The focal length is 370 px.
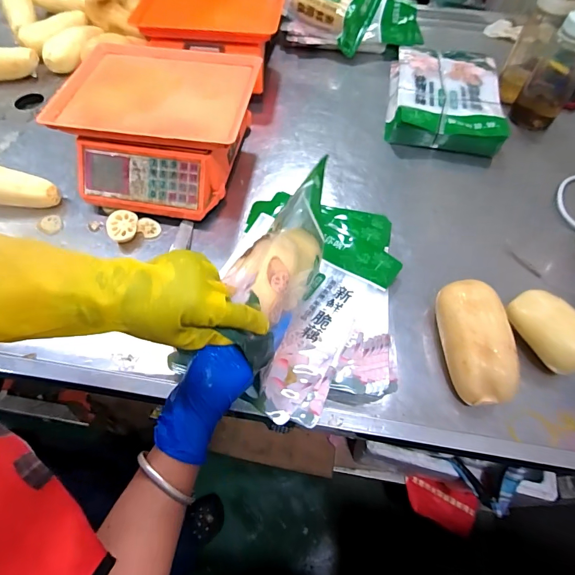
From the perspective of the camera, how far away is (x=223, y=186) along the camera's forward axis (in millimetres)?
613

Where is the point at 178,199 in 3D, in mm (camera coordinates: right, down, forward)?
(-169, -138, 581)

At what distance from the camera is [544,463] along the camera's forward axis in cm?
40.4

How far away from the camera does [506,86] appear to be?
76.3 cm

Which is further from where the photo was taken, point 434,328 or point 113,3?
point 113,3

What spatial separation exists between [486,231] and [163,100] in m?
0.555

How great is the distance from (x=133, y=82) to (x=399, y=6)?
0.713 m

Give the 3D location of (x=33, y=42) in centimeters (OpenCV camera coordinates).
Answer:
(-53.1, -51.2, 78.0)

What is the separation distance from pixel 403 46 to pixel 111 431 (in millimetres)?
1180

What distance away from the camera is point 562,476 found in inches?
27.44

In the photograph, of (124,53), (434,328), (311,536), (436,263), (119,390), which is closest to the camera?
(119,390)

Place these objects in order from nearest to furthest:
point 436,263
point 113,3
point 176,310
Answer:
point 176,310 → point 436,263 → point 113,3

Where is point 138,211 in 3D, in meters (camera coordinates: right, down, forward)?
(-0.238, -0.122, 0.594)

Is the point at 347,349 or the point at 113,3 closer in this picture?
the point at 347,349

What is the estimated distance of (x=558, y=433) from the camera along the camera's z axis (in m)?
0.446

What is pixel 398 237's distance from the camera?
600 millimetres

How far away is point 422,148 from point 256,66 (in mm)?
334

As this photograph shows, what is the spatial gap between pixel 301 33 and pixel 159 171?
55.1cm

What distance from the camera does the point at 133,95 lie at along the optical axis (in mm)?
590

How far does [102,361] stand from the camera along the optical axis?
1.588 feet

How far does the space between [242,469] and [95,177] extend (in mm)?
883

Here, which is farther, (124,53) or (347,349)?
(124,53)

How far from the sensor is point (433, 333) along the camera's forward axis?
51.6cm
